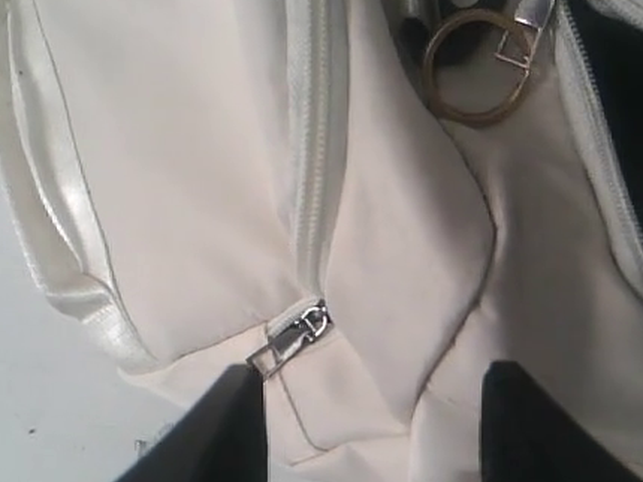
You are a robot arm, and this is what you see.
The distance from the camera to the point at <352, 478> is 26.2 cm.
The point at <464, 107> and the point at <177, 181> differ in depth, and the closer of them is the point at <464, 107>.
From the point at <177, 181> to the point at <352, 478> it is 12.4 cm.
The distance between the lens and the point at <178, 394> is 29.2 cm.
